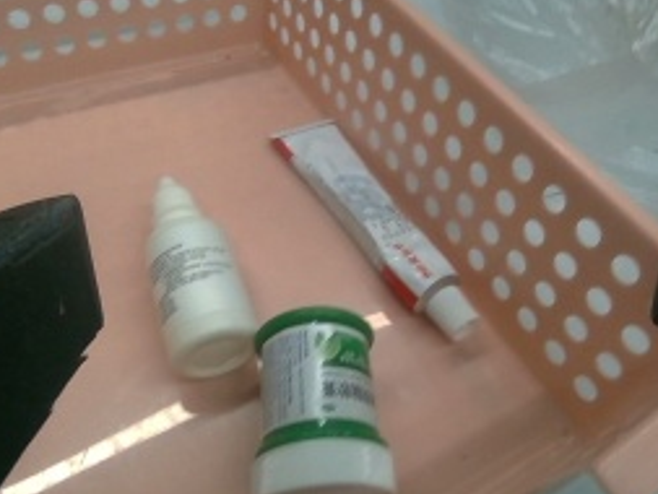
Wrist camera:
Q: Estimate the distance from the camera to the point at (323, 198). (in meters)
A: 0.25
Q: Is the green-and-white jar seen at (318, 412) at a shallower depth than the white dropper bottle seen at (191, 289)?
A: yes
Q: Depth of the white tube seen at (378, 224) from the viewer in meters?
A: 0.23
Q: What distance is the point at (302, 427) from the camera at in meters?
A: 0.15
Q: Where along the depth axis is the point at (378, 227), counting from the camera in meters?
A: 0.23
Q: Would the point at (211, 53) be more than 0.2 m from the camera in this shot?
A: yes
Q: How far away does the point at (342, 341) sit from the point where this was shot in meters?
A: 0.17
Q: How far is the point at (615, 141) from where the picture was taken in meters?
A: 0.30
